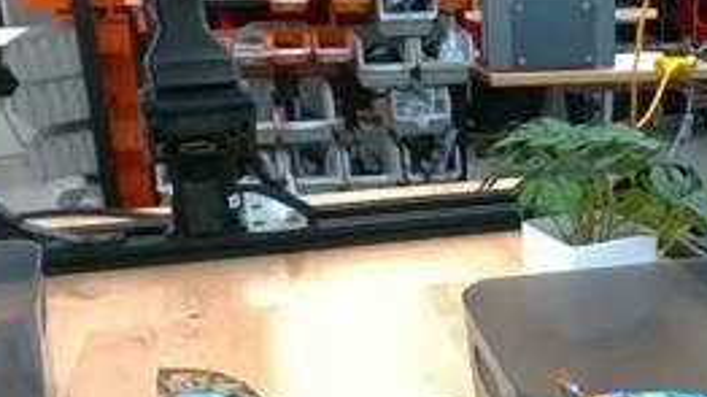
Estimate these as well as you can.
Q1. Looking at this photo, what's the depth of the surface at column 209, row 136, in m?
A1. 0.736

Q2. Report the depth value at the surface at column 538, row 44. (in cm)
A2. 232.8

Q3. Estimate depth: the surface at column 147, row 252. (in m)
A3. 0.740

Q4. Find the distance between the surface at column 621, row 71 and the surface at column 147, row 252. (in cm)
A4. 185.5

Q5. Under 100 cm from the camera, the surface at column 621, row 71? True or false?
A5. False

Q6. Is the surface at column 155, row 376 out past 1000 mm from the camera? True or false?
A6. False

